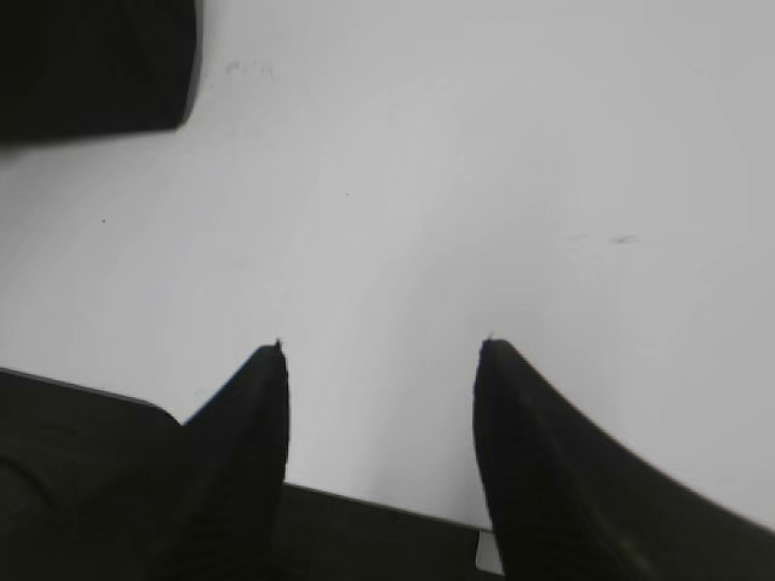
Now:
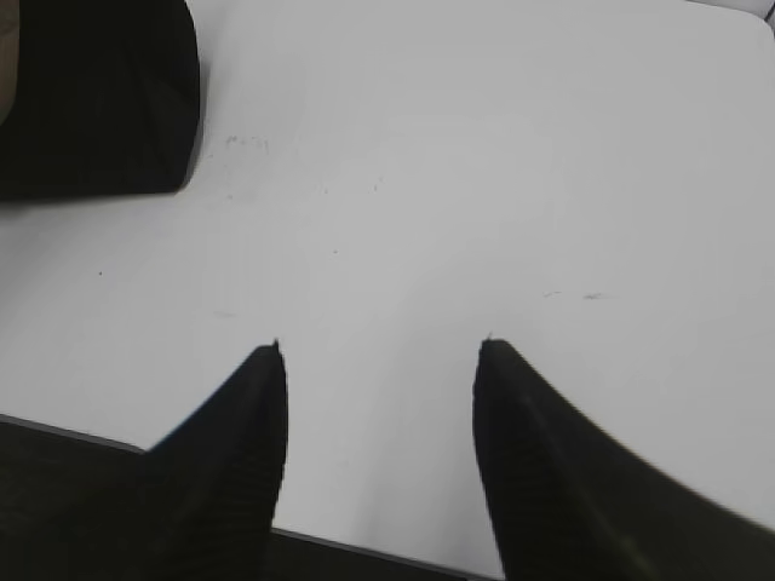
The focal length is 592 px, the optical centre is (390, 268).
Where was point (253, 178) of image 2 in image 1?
[257, 112]
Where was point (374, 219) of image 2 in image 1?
[386, 158]
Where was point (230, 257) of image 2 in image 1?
[235, 201]
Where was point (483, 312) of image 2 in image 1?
[499, 262]
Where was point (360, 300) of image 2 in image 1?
[369, 249]
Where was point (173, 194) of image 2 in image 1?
[174, 130]
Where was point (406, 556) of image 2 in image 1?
[412, 509]
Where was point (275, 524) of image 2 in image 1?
[285, 477]
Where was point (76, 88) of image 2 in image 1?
[59, 22]
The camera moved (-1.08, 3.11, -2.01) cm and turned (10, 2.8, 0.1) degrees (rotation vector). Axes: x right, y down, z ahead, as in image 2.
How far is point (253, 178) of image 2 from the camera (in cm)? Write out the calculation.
Same point in image 1: (257, 112)
Lens distortion: small
With the camera's turn undone = (257, 112) rotated by (-10, -2.8, -0.1) degrees = (230, 218)
Parallax in y = 218 - 178 = 40 px
Pixels from centre = 218 - 268 = -50 px
Depth = (focal length × move down - pixels from centre × move ahead) / parallax = (592 × 3.11 - (-50) × (-2.01)) / 40 = (1841.12 - 100.5) / 40 = 1740.62 / 40 = 43.5 cm
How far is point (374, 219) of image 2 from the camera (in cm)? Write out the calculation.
Same point in image 1: (386, 158)
Lens distortion: small
With the camera's turn undone = (386, 158) rotated by (-10, -2.8, -0.1) degrees = (357, 263)
Parallax in y = 263 - 219 = 44 px
Pixels from centre = 263 - 268 = -5 px
Depth = (focal length × move down - pixels from centre × move ahead) / parallax = (592 × 3.11 - (-5) × (-2.01)) / 44 = (1841.12 - 10.05) / 44 = 1831.07 / 44 = 41.6 cm
